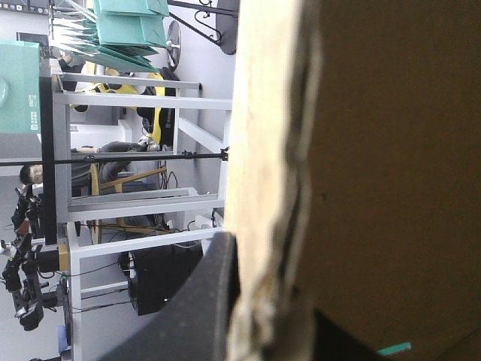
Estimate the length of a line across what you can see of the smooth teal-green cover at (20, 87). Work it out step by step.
True size ≈ 44.4 cm
Edge pixels: (20, 41), (20, 132)
Size in the image = 132 − 41 = 91 px
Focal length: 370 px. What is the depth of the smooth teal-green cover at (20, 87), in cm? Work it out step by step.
Depth = focal length × true size ÷ size in the image = 370 × 44.4 ÷ 91 = 180.5 cm
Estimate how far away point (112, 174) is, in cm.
352.8
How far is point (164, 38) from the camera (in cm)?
187.9
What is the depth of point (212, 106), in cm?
195.8
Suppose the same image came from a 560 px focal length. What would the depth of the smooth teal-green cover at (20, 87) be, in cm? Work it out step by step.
Depth = focal length × true size ÷ size in the image = 560 × 44.4 ÷ 91 = 273.2 cm
